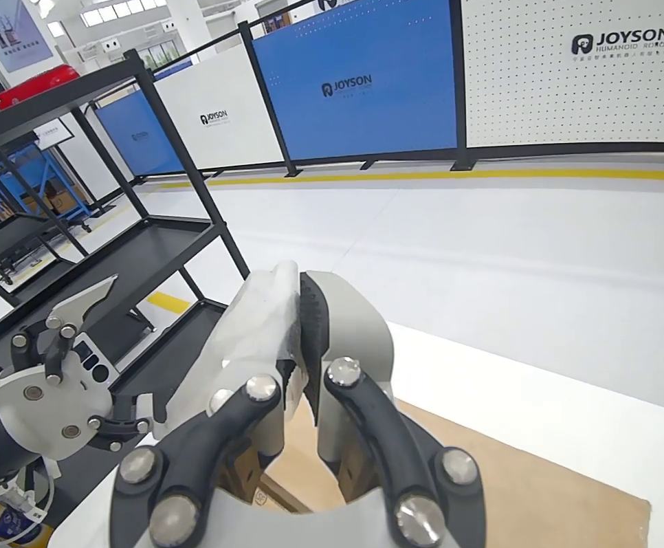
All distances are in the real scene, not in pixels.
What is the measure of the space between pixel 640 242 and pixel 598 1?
3.649 feet

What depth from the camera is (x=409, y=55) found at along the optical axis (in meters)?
1.978

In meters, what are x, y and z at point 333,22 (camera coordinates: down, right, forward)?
(-1.552, 0.005, 2.035)

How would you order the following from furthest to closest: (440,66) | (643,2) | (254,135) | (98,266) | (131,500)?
1. (254,135)
2. (440,66)
3. (643,2)
4. (98,266)
5. (131,500)

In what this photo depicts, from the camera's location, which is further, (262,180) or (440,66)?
(262,180)

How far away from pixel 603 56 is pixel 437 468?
225.2cm

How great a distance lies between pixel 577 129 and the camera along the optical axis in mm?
1817

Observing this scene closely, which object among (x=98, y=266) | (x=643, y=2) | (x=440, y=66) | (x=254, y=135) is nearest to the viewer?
(x=98, y=266)

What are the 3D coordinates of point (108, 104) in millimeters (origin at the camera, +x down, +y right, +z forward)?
(-1514, -2013, 2824)

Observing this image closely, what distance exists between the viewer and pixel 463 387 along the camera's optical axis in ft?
1.509

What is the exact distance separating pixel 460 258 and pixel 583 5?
4.320 feet

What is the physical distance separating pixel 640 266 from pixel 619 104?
0.937m

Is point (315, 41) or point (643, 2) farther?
point (315, 41)

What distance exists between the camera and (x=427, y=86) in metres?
2.039

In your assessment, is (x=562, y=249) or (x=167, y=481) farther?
(x=562, y=249)

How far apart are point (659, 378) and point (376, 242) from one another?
4.001 ft

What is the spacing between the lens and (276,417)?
3.16 inches

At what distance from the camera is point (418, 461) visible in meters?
0.066

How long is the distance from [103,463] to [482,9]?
7.976ft

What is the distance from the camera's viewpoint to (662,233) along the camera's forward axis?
4.511 ft

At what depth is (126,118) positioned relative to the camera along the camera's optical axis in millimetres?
2924

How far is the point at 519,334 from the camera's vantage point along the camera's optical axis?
118.9cm

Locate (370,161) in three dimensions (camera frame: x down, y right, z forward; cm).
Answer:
(-86.9, 28.6, 268.9)
